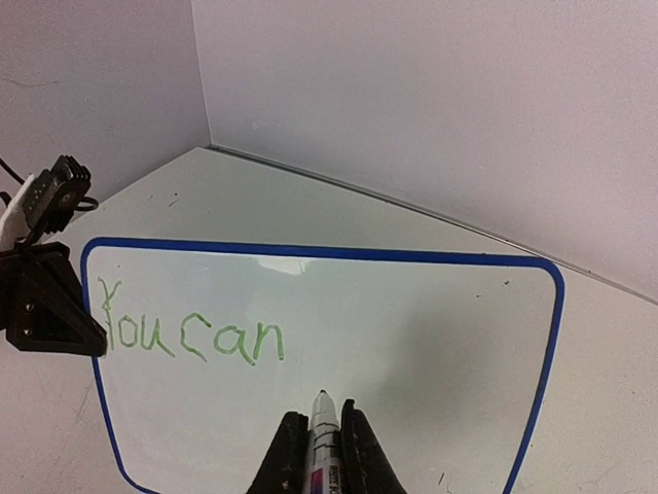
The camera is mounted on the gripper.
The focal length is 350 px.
Relative to the camera, pixel x=125, y=306 sits at a depth of 0.201 metres.
In this image, the depth of pixel x=206, y=444 is roughly 0.202 metres.
From where the picture was taken, pixel x=518, y=470 is about 0.175 metres away.
Measured point to point, pixel x=125, y=306 and pixel x=284, y=262 are 0.111 metres apart.
